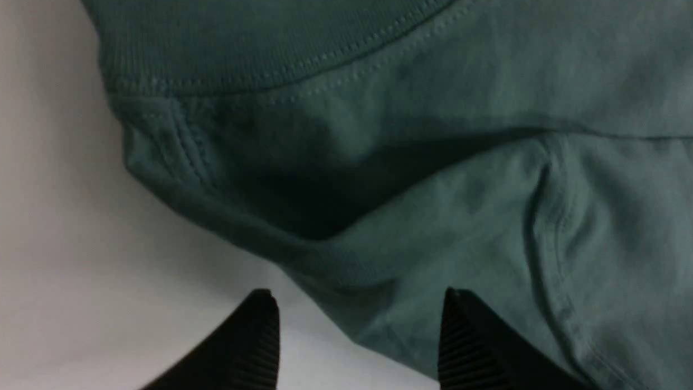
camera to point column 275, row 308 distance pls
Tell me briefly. Somewhere near 10.8 cm.
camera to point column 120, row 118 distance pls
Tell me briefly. Somewhere near 11.4 cm.
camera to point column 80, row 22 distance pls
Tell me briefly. Somewhere near 10.9 cm.
